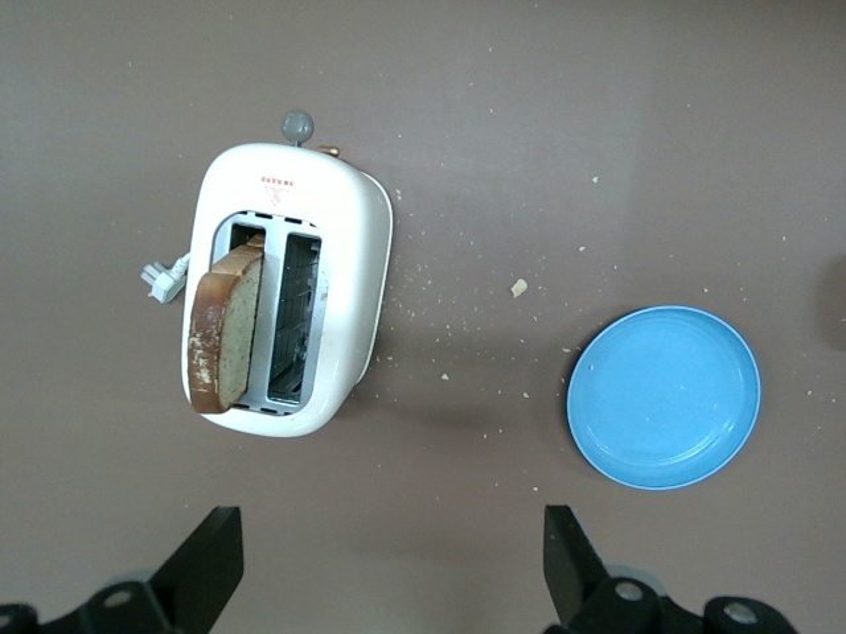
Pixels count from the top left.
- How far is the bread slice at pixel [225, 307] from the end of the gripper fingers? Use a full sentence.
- The bread slice at pixel [225, 307] lies roughly 20.0 cm from the fingertips.
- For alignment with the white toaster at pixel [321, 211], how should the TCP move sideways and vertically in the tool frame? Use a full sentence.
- The in-plane displacement between the gripper axis and the white toaster at pixel [321, 211] amounts to 6.5 cm to the left and 12.3 cm up.
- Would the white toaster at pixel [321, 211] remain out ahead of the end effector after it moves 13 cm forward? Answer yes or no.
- yes
